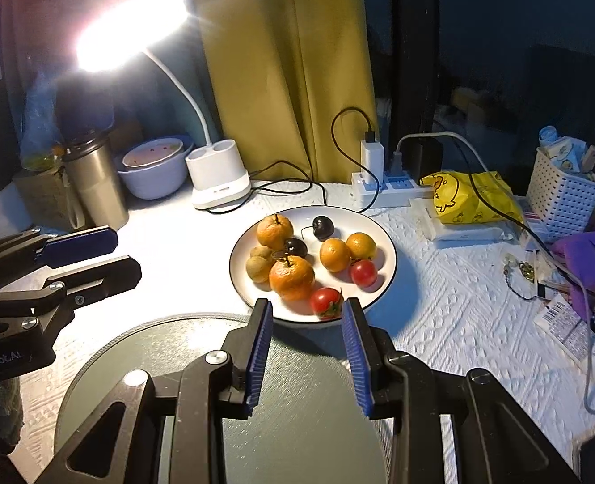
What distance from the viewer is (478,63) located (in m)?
0.31

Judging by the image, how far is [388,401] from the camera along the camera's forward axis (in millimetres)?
67

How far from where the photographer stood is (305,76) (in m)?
0.34

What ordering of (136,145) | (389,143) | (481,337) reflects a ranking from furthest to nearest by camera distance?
1. (136,145)
2. (389,143)
3. (481,337)

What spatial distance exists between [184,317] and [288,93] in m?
0.33

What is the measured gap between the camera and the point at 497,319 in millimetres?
221

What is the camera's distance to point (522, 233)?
0.29 metres

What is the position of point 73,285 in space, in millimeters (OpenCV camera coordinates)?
(-112, 22, 102)

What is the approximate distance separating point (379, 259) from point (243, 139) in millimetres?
307

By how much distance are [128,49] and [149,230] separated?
0.27 metres

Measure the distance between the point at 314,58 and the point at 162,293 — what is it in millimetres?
365

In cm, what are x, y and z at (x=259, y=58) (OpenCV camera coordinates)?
(-5.6, -25.5, 32.1)

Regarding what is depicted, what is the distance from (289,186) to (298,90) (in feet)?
0.54

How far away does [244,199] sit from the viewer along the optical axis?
1.444ft

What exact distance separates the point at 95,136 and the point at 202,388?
0.42m

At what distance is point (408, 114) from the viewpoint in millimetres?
392

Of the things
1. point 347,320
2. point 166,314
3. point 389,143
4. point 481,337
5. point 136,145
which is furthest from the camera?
point 136,145

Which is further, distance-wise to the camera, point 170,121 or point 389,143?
point 170,121

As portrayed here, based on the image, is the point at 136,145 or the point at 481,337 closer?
the point at 481,337

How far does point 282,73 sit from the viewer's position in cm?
33.5

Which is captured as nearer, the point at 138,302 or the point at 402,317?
the point at 402,317

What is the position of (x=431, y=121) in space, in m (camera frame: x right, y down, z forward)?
(0.223, -0.201, 0.390)

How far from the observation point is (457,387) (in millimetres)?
65
